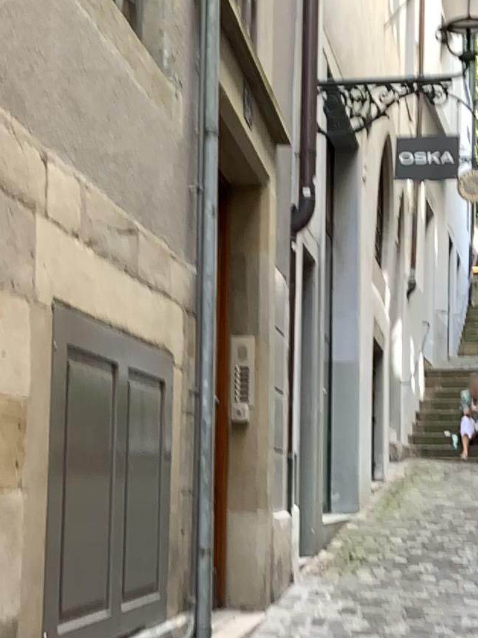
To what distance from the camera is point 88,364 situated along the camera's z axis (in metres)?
3.07

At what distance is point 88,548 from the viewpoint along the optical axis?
303 cm

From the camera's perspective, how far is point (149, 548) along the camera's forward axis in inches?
142

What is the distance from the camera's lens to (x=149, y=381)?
3.68 meters

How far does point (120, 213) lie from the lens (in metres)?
3.36

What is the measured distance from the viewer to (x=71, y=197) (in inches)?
116

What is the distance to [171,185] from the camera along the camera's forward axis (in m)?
3.95

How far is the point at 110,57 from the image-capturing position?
3.31 metres
